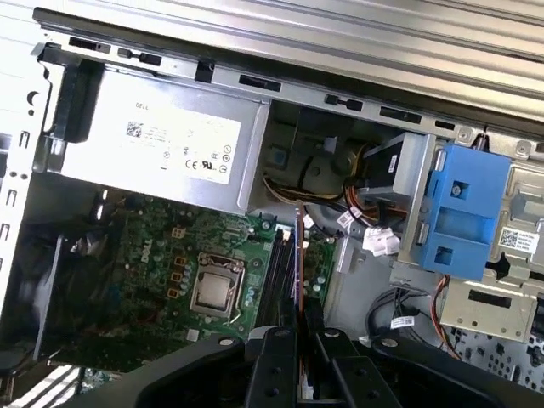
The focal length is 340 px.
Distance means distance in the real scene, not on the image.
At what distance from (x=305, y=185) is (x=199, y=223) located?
12.5 cm

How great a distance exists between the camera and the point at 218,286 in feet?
1.201

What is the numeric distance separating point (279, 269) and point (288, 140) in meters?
0.143

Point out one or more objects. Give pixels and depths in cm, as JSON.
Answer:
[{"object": "processor", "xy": [213, 293], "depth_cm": 36.6}]

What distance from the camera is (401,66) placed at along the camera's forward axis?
0.371 metres

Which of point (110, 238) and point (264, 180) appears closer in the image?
point (110, 238)

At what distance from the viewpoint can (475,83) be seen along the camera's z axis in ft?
1.219

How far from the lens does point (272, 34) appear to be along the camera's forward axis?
372 millimetres

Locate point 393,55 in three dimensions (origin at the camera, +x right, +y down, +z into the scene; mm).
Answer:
(135, -169, 371)

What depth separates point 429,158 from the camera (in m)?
0.219

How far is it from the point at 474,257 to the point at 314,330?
0.145 metres

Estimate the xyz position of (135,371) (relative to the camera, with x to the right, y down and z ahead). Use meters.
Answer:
(-0.036, 0.043, 0.088)

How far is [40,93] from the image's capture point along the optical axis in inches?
8.27

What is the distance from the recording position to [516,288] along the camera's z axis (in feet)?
0.729

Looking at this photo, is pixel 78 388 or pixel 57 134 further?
pixel 78 388

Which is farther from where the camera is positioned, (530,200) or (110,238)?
(110,238)

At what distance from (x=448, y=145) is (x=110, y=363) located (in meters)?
0.338

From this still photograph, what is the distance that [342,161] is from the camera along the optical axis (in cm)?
37.7
